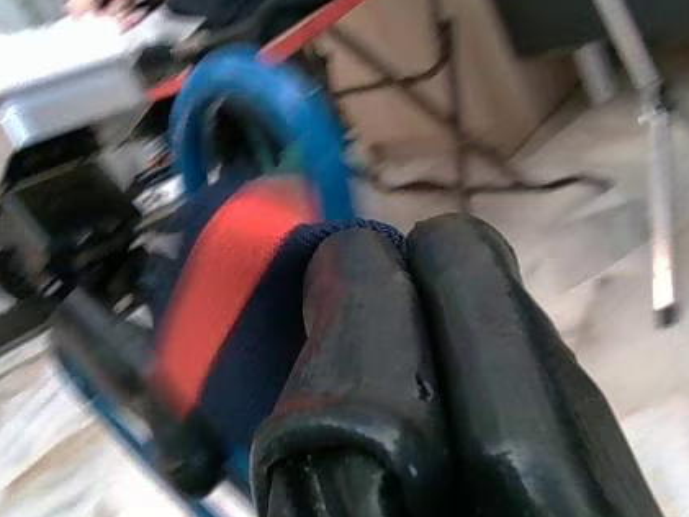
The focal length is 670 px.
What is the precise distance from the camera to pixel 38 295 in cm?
19.7

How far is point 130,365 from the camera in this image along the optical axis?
178 mm

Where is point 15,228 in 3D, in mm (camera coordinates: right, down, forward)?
(-96, -9, 190)

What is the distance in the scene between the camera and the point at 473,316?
0.225 ft

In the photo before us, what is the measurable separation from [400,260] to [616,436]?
30mm

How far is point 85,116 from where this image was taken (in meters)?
0.17

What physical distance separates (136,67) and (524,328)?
0.16 metres

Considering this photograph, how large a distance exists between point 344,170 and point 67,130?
97 mm

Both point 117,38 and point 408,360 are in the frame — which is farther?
point 117,38

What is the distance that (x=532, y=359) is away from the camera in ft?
0.21

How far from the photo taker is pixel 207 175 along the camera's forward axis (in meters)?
0.16

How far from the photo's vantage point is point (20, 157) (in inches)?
6.59

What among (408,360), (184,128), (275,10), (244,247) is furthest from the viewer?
(275,10)

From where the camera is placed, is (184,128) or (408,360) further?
(184,128)

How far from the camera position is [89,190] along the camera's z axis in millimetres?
195

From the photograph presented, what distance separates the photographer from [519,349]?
2.56 inches

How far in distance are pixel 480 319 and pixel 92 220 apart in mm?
153

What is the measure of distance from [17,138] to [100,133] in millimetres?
27

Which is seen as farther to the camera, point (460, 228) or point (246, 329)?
point (246, 329)

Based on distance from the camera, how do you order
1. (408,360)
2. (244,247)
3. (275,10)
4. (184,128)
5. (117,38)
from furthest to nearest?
1. (275,10)
2. (117,38)
3. (184,128)
4. (244,247)
5. (408,360)

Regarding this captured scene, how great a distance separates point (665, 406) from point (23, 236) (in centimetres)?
89.3

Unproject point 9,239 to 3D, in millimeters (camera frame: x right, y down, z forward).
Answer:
(-101, -6, 196)

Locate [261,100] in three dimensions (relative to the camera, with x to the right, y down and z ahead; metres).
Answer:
(-0.016, -0.030, 0.121)
